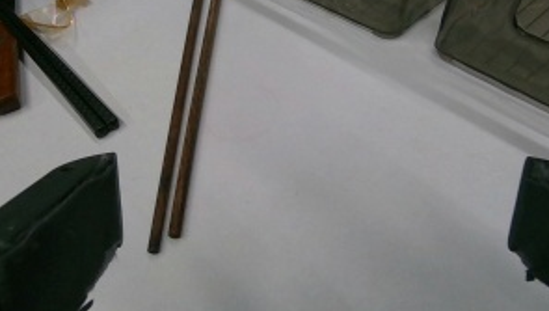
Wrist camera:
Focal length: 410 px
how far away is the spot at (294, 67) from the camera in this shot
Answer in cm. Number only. 22.1
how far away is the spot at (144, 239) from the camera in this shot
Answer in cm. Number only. 16.3
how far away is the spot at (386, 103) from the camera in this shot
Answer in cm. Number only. 19.8
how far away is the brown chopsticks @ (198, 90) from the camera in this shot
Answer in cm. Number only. 21.2
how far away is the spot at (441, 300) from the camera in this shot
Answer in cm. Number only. 13.9
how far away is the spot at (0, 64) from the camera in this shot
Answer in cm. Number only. 23.0
